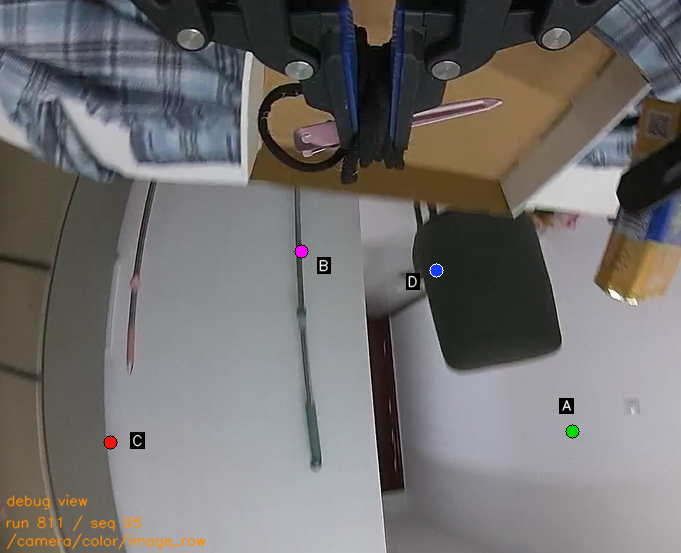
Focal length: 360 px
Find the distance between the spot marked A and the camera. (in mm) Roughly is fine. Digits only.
1616
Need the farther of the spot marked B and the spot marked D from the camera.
spot marked B
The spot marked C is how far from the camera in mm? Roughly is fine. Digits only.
937
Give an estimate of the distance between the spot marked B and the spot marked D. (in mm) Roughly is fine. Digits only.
524
